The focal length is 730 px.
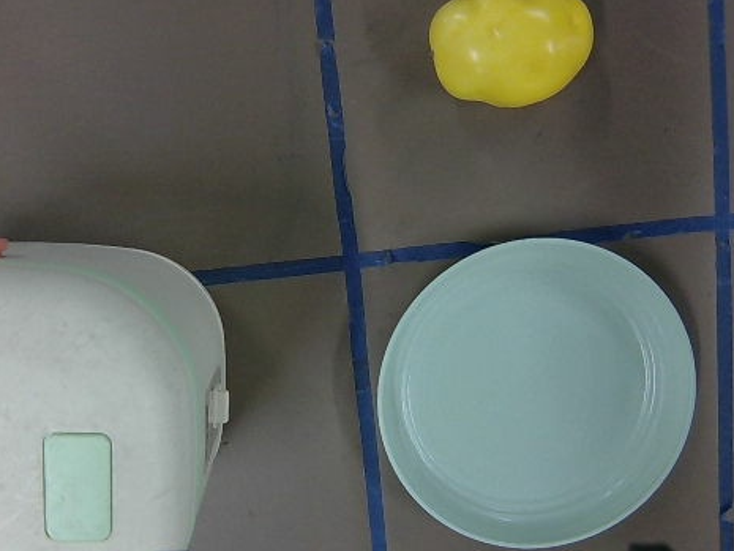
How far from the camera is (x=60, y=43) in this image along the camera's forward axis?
438 mm

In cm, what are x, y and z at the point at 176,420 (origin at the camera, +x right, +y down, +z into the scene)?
(-7.9, 6.0, 29.9)

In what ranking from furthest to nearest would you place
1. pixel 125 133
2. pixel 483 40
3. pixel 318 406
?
1. pixel 318 406
2. pixel 125 133
3. pixel 483 40

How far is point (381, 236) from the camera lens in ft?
1.520

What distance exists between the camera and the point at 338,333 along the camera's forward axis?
47.1 cm

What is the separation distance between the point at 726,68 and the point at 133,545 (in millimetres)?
432

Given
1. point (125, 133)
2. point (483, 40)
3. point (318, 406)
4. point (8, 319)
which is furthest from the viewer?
point (318, 406)

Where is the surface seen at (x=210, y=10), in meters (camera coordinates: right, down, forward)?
(-0.094, -0.159, 0.440)

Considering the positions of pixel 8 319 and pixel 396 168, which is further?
pixel 396 168

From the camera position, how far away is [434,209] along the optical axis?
1.519 feet

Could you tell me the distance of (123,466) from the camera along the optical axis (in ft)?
0.947

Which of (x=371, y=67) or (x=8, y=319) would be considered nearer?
(x=8, y=319)

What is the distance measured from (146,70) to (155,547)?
281mm

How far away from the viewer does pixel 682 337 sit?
18.28 inches

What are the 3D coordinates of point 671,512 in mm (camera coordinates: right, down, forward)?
(209, 163, 499)

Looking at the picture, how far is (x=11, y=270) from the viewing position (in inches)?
11.54

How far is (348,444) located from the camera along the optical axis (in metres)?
0.481

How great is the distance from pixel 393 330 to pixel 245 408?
4.43 inches

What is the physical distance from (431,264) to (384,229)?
0.038 meters

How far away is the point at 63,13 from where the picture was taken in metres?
0.436

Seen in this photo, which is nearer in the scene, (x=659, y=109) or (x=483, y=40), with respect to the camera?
(x=483, y=40)

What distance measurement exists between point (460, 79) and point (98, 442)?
0.273 meters

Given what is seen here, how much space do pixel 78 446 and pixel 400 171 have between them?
25.7 cm
